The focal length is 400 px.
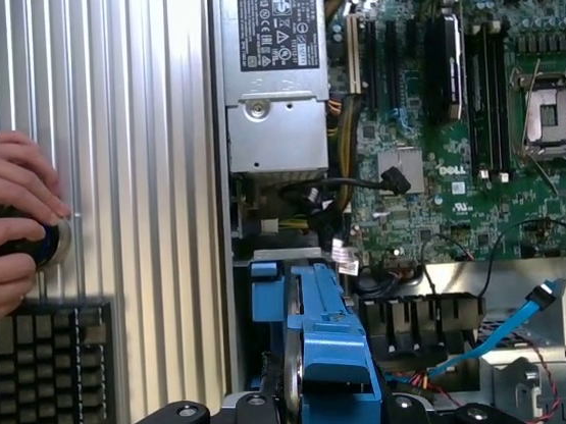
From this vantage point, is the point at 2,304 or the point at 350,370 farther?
the point at 2,304

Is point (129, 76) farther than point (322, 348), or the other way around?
point (129, 76)

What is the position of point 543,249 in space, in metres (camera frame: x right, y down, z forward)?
(0.263, 0.038, 0.399)

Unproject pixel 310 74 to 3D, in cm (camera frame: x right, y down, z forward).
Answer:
(1.8, -8.7, 25.6)

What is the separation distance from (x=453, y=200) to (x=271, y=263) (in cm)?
23.0

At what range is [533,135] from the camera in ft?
1.312

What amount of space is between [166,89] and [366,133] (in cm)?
21.6

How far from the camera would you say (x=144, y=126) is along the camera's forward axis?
43.0 cm

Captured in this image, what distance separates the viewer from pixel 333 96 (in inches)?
15.52

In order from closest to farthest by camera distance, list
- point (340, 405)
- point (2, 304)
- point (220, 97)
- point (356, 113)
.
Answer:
point (340, 405)
point (220, 97)
point (356, 113)
point (2, 304)

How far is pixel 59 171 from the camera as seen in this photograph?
1.405 feet

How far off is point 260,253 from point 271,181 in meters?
0.069

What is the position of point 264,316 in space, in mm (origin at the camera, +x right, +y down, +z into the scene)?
(-12, 69, 264)

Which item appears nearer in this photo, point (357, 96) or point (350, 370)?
point (350, 370)

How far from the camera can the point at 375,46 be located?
39.9cm

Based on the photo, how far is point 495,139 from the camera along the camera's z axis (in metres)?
0.389

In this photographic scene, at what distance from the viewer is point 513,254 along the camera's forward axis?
1.321ft

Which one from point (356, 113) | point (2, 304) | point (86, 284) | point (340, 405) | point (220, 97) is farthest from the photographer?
point (86, 284)

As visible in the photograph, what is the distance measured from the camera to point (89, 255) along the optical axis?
0.426m

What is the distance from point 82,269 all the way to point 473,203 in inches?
16.28

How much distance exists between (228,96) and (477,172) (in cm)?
26.8

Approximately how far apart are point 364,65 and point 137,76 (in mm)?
240

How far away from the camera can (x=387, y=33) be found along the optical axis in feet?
1.314
